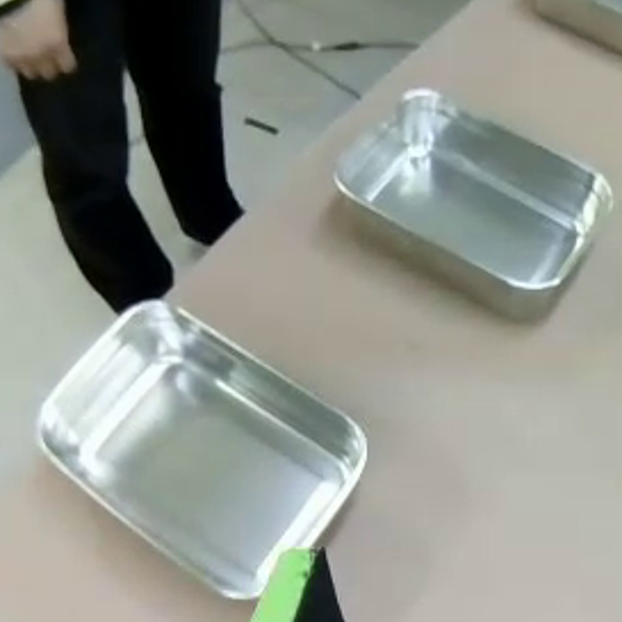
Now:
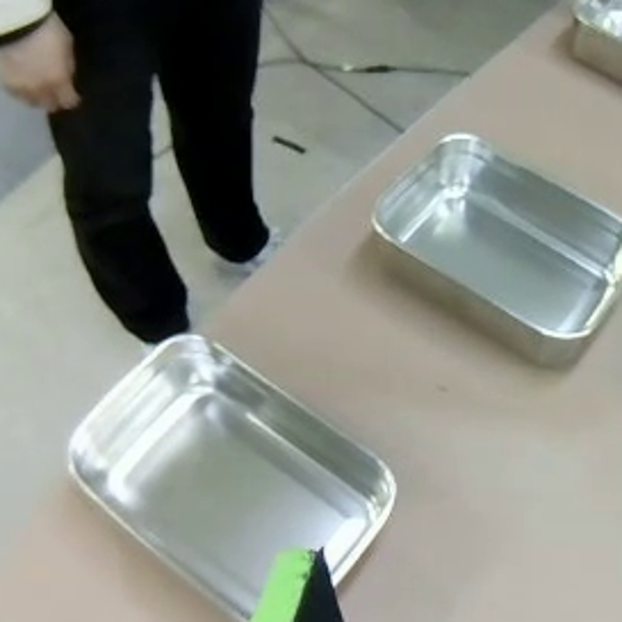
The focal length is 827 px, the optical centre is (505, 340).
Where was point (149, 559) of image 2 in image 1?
[124, 531]
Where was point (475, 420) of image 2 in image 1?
[447, 375]
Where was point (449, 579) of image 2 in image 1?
[427, 537]
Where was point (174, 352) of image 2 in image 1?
[140, 320]
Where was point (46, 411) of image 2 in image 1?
[30, 404]
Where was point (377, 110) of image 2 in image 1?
[347, 87]
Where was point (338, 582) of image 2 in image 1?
[314, 543]
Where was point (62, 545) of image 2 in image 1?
[37, 522]
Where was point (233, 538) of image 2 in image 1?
[207, 506]
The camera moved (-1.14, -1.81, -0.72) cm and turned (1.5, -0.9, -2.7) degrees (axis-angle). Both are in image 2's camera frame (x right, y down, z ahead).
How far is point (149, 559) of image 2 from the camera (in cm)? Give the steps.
Match in image 1: (124, 531)
Lens distortion: too large to triangulate
Depth by eye ~ 47.7 cm
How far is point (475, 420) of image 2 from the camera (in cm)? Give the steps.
Match in image 1: (447, 375)
Lens distortion: small
Without the rotation = (447, 375) rotated by (-1.5, 0.9, 2.7) degrees = (458, 394)
Shift in y = 394 - 420 = -26 px
Pixels from centre = 394 - 340 = 54 px
Depth = (focal length * move down - pixels from centre * move ahead) / shift = (827 * (-1.81) - 54 * (-0.72)) / (-26) = (-1496.87 - (-38.88)) / (-26) = -1457.99 / (-26) = 56.1 cm
